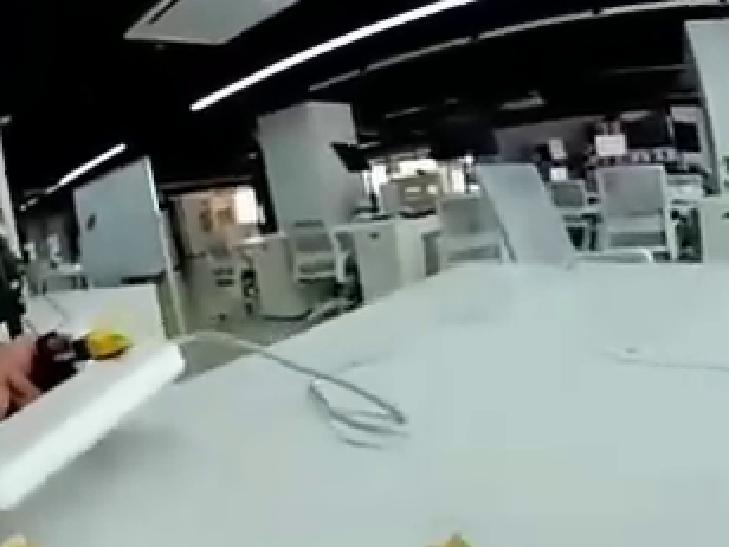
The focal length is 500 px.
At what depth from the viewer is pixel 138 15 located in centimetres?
283.4

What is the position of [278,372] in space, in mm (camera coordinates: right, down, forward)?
(-101, 118, 577)

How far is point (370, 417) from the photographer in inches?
16.51

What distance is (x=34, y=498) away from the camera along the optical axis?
0.962 ft

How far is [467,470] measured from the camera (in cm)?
31.4

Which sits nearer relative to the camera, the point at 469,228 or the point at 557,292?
the point at 557,292

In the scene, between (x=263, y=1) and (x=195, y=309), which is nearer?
(x=263, y=1)

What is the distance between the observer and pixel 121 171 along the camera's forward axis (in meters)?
2.357

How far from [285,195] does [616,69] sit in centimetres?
442.9

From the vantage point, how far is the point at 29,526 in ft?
0.831

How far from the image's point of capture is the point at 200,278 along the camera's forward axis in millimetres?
5036

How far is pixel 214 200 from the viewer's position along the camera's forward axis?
5192mm

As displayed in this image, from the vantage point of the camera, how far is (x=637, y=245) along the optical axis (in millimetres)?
2649

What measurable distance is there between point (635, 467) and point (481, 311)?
470mm

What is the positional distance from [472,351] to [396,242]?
3.173 metres

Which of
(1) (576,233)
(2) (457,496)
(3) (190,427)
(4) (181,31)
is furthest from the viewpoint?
(1) (576,233)

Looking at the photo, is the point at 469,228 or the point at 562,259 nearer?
the point at 562,259

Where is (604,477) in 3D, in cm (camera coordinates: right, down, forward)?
(16.3, 12.1, 27.7)

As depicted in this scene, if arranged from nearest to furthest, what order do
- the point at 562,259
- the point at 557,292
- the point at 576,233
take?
the point at 557,292, the point at 562,259, the point at 576,233

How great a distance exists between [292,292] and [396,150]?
261.7 centimetres

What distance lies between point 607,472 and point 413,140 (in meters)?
5.967

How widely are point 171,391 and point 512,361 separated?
0.387 meters

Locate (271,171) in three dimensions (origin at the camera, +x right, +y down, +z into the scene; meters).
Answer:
(-1.038, -1.182, 5.614)
